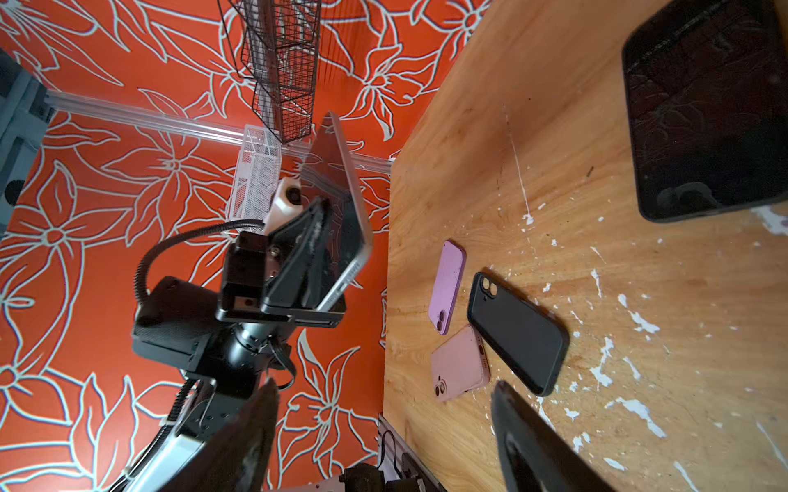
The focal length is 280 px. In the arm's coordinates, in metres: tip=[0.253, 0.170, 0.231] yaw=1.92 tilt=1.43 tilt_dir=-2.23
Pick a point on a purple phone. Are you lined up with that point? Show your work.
Purple phone: at (452, 257)
Spot straight below the gripper: (776, 397)
Gap right in the image ≈ -0.269 m
Gap up in the image ≈ 0.204 m
Image right, in the arm's axes = (cos(yaw), sin(yaw)) = (cos(1.92), sin(1.92)) = (-0.342, 0.940)
Image up, in the arm's axes = (-sin(yaw), cos(yaw)) = (-0.940, -0.342)
Move = gap right × image right + gap up × image up = -0.269 × (-0.342, 0.940) + 0.204 × (-0.940, -0.342) = (-0.100, -0.323) m
New position = tip + move = (0.253, 0.170) + (-0.100, -0.323) = (0.153, -0.153) m
Length of the move = √((-0.100)² + (-0.323)²) = 0.338 m
Lined up (within 0.02 m)? 0.338 ≥ 0.02, so no
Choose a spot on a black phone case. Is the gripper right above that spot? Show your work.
Black phone case: at (521, 333)
Spot straight below the gripper: (776, 397)
Gap right in the image ≈ -0.162 m
Gap up in the image ≈ 0.064 m
Image right, in the arm's axes = (cos(yaw), sin(yaw)) = (cos(1.92), sin(1.92)) = (-0.342, 0.940)
Image up, in the arm's axes = (-sin(yaw), cos(yaw)) = (-0.940, -0.342)
Move = gap right × image right + gap up × image up = -0.162 × (-0.342, 0.940) + 0.064 × (-0.940, -0.342) = (-0.005, -0.174) m
New position = tip + move = (0.253, 0.170) + (-0.005, -0.174) = (0.248, -0.004) m
Length of the move = √((-0.005)² + (-0.174)²) = 0.174 m
Lined up (within 0.02 m)? 0.174 ≥ 0.02, so no
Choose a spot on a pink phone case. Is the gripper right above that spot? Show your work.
Pink phone case: at (461, 370)
Spot straight below the gripper: (776, 397)
Gap right in the image ≈ -0.291 m
Gap up in the image ≈ 0.043 m
Image right, in the arm's axes = (cos(yaw), sin(yaw)) = (cos(1.92), sin(1.92)) = (-0.342, 0.940)
Image up, in the arm's axes = (-sin(yaw), cos(yaw)) = (-0.940, -0.342)
Move = gap right × image right + gap up × image up = -0.291 × (-0.342, 0.940) + 0.043 × (-0.940, -0.342) = (0.059, -0.288) m
New position = tip + move = (0.253, 0.170) + (0.059, -0.288) = (0.312, -0.118) m
Length of the move = √(0.059² + (-0.288)²) = 0.294 m
Lined up (within 0.02 m)? 0.294 ≥ 0.02, so no
